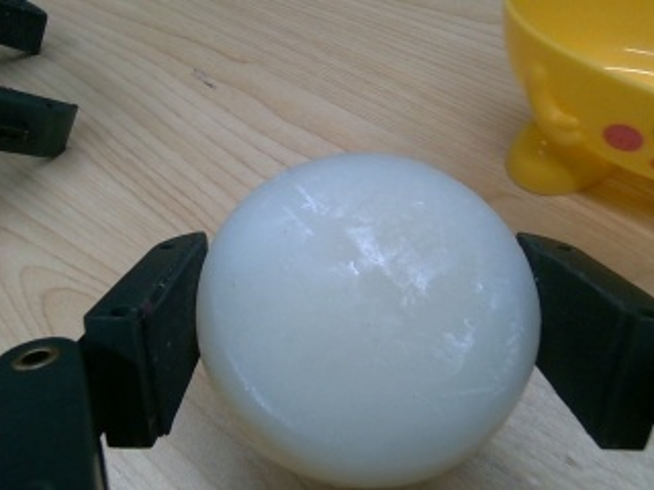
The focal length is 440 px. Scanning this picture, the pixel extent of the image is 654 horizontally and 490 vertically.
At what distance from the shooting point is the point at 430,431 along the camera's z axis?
71 millimetres

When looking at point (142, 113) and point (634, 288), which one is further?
point (142, 113)

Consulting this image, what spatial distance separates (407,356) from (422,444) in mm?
14

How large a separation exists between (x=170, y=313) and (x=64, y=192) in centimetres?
12.7

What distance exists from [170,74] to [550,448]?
210mm

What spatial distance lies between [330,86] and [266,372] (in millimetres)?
153

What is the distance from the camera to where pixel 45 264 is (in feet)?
0.51

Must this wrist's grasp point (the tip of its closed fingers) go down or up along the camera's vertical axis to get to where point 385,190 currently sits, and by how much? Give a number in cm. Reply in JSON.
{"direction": "up", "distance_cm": 1.9}

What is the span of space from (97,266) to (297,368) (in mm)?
112

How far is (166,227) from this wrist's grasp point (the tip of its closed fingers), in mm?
84

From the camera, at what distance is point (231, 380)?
0.08 m

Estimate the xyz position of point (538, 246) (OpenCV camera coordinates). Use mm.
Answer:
(44, 0, 92)

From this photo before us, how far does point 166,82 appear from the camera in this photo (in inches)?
8.07

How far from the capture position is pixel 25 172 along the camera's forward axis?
18.0 cm

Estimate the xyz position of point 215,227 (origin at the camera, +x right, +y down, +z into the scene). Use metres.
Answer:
(-0.040, -0.006, 0.161)

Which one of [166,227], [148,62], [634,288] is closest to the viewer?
[634,288]

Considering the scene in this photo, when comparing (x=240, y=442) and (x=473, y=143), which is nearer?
(x=240, y=442)

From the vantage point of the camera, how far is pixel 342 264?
78 mm

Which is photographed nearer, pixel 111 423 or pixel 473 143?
pixel 111 423

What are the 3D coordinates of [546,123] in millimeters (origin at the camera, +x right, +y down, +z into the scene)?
(65, -36, 132)

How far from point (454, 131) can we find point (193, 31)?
0.14m

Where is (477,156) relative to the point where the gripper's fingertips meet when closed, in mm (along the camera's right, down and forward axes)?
(50, -43, 59)

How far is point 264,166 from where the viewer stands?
6.88 inches

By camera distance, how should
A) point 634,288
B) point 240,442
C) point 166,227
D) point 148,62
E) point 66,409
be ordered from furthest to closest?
point 148,62, point 166,227, point 240,442, point 634,288, point 66,409

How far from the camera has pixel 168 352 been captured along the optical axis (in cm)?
7.6

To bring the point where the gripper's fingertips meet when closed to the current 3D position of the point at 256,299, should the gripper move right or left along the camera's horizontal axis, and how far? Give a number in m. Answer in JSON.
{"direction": "left", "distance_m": 0.020}

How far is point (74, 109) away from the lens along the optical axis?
17.4cm
